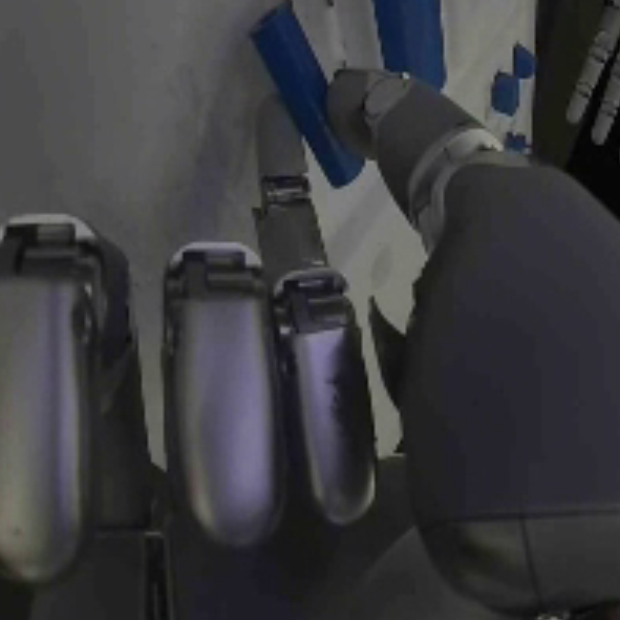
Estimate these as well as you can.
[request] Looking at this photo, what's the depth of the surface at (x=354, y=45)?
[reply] The camera is 5.7in from the surface at (x=354, y=45).
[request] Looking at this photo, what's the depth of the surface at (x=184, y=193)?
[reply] The camera is 5.3in from the surface at (x=184, y=193).
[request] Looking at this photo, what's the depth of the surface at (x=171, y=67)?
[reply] The camera is 4.6in from the surface at (x=171, y=67).
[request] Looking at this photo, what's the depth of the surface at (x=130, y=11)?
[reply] The camera is 4.0in from the surface at (x=130, y=11).
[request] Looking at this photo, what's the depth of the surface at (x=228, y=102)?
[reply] The camera is 5.3in from the surface at (x=228, y=102).
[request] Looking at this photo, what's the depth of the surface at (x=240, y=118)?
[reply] The camera is 5.5in from the surface at (x=240, y=118).
